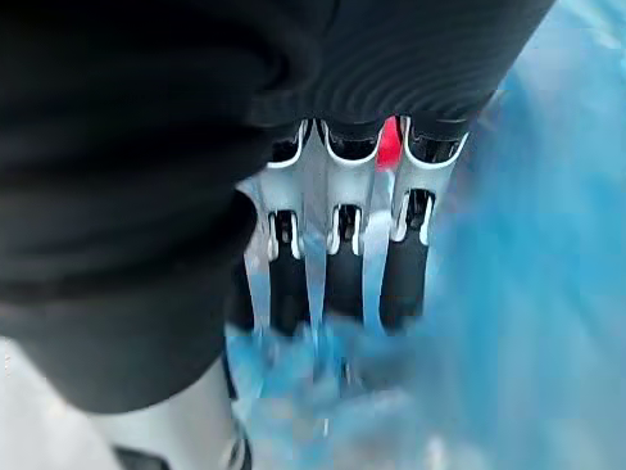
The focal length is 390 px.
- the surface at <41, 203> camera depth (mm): 51
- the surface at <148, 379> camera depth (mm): 70
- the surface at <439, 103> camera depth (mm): 91
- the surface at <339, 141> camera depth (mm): 116
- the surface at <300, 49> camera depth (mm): 64
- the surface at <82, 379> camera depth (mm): 66
